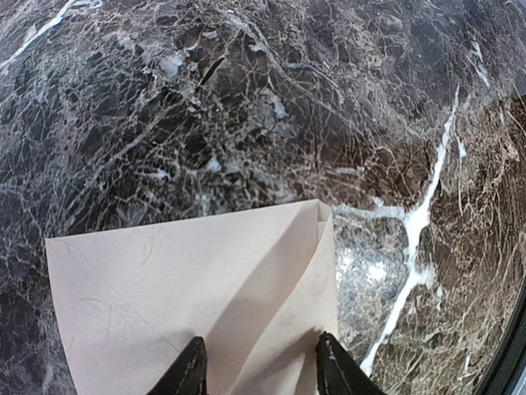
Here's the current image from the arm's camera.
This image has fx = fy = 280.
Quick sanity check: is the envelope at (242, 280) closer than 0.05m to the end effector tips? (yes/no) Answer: yes
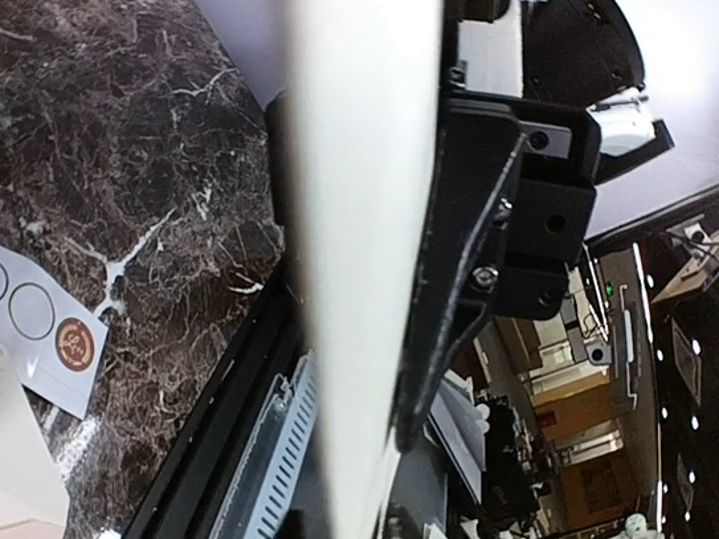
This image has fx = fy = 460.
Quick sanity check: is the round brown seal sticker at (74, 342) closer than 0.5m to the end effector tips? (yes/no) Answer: yes
